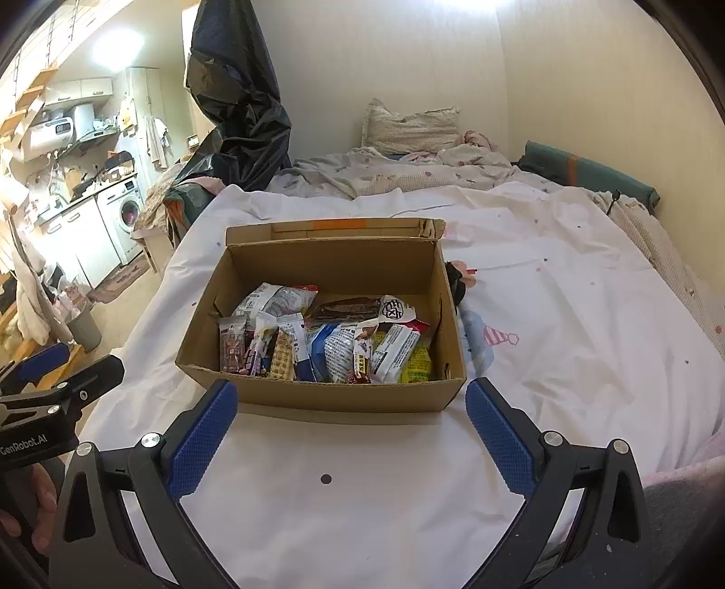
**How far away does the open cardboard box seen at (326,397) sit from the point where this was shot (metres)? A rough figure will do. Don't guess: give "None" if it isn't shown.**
0.24m

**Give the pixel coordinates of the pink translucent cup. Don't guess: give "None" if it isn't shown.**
None

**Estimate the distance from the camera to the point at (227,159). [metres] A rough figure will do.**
0.71m

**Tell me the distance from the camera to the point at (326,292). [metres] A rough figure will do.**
0.40m

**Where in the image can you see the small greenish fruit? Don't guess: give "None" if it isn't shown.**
None

